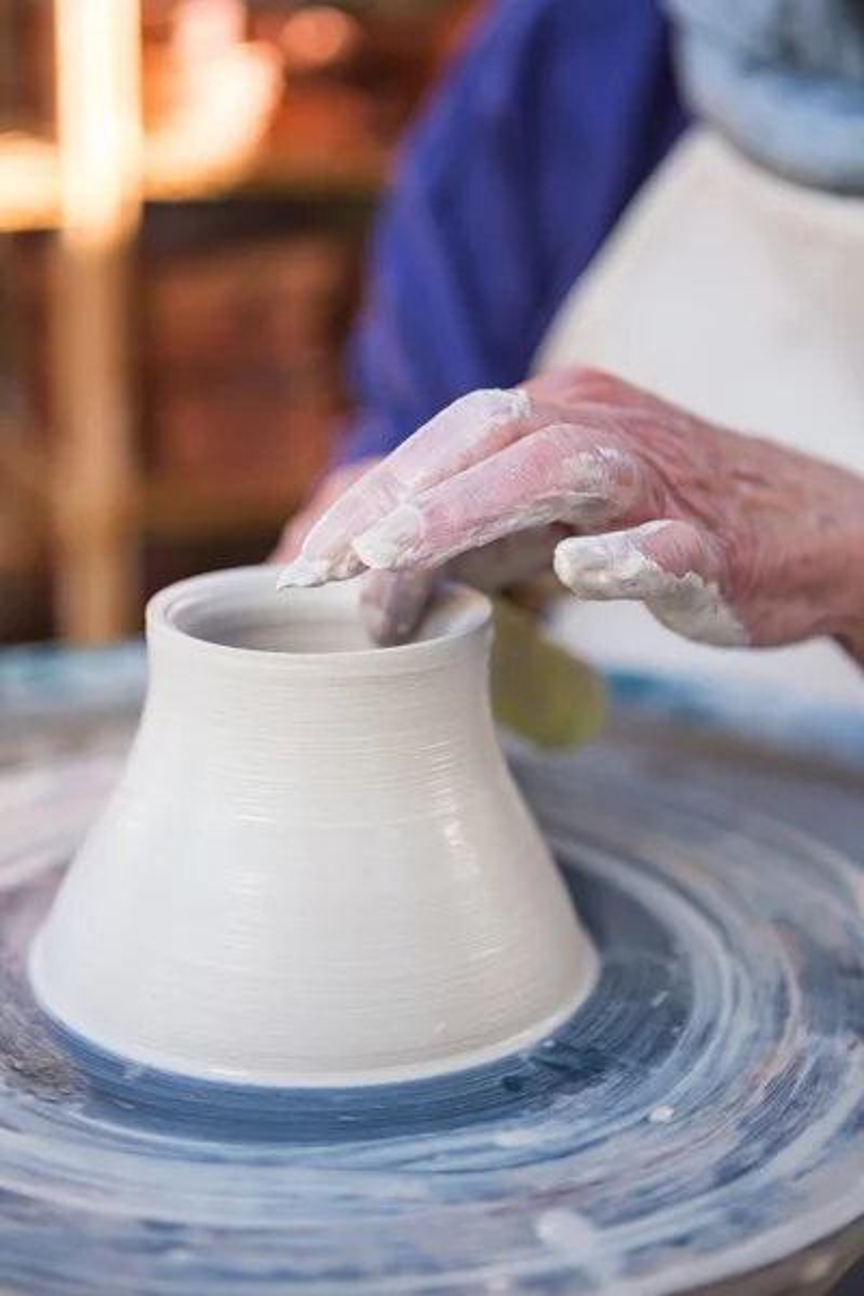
The white clay pot has a width of 5.8 inches.
Taking its longest dimension, the pot rim measures about 4.1 inches.
Between the green sponge and the white clay pot, the one that lies farther from the camera is the green sponge.
Measured in 3D, the distance from the pot rim at (260,582) to the green sponge at (541,685) is 5.3 inches.
